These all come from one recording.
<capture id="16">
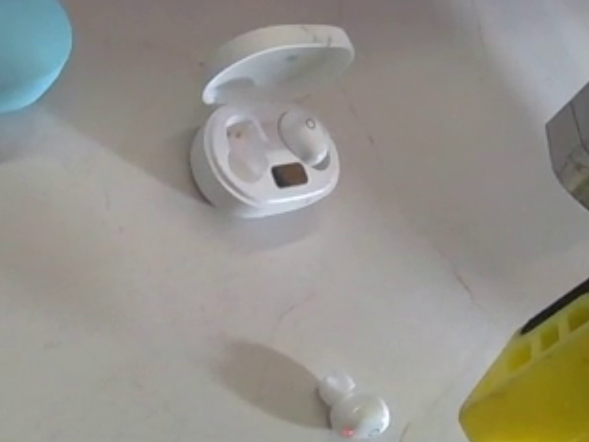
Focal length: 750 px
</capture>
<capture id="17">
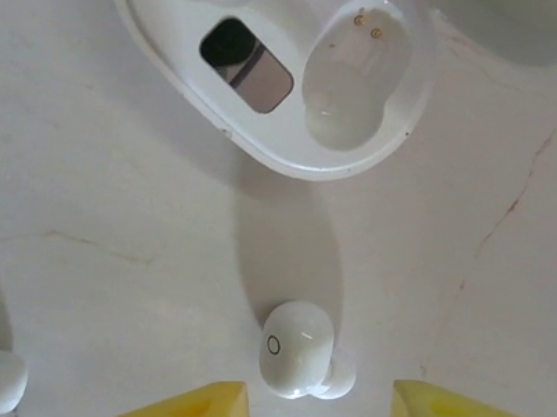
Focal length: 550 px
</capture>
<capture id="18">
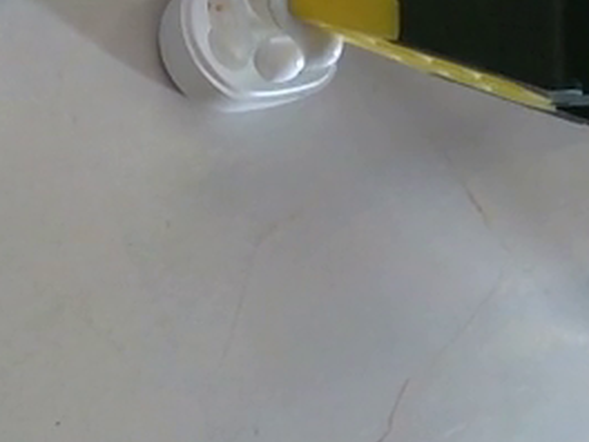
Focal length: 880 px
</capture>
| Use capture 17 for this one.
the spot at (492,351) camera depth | 0.143 metres |
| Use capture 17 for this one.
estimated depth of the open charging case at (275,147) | 0.092 metres |
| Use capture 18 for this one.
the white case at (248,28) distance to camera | 0.240 metres |
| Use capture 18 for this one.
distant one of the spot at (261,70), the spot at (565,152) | The spot at (565,152) |
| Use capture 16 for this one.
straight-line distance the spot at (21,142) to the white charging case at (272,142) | 0.084 metres |
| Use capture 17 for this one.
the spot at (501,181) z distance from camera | 0.126 metres |
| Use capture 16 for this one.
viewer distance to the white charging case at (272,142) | 0.264 metres |
